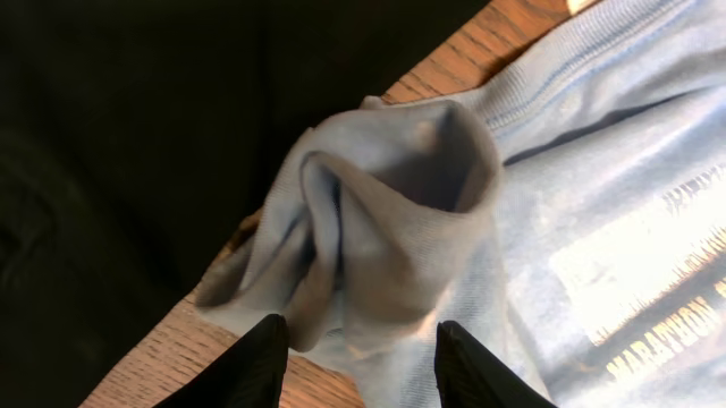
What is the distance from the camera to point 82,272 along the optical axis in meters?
0.119

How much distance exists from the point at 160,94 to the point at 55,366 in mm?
103

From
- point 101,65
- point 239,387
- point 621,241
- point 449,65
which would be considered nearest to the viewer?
point 239,387

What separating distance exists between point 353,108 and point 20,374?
0.148 m

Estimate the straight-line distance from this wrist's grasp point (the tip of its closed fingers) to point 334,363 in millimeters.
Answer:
54

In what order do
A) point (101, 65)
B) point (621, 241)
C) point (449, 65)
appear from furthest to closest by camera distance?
point (621, 241), point (449, 65), point (101, 65)

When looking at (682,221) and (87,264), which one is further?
(682,221)

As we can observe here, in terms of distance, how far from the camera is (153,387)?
14.6 centimetres

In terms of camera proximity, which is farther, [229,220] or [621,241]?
[621,241]

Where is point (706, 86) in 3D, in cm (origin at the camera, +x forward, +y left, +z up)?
(15.0, -14.0, 4.9)

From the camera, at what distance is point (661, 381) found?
173 mm

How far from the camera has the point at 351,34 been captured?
12.6cm

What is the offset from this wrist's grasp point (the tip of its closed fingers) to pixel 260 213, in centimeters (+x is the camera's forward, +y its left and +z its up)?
(4.0, 3.7, 3.0)

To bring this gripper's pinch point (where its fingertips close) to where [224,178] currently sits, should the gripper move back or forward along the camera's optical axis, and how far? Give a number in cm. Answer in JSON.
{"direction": "forward", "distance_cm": 3.0}

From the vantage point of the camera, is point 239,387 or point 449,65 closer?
point 239,387

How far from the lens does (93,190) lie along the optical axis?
11.5 cm

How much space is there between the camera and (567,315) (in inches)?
6.32

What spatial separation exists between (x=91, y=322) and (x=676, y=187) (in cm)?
23.4

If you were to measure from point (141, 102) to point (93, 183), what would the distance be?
30 millimetres

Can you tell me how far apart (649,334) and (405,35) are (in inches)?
6.74

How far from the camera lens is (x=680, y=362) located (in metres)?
0.172

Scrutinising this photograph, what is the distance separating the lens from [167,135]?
0.119m

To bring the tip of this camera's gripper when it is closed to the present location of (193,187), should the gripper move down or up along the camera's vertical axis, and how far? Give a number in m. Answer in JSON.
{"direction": "up", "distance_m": 0.039}

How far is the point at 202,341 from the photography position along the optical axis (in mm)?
145

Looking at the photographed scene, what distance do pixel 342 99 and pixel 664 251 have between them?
0.507 feet

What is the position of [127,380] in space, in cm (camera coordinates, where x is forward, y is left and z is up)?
(14.4, 9.4, -6.9)

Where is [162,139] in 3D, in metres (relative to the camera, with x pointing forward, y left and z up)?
(0.118, 0.065, 0.021)
